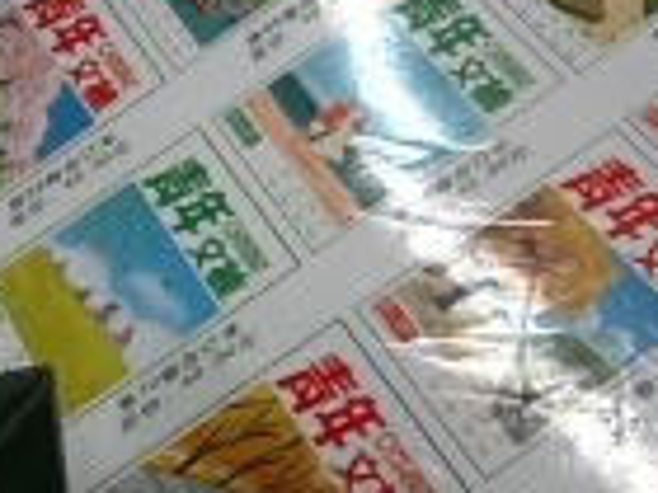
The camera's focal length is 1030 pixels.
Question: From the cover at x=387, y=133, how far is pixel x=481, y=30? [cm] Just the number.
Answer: 1.8

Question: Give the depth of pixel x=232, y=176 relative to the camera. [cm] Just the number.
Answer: 12.1

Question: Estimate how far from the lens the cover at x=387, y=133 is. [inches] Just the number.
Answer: 4.6

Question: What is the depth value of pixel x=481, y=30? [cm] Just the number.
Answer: 12.2

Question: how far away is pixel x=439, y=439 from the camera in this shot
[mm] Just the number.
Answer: 95

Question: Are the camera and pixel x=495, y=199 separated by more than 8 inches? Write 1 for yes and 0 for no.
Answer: 0

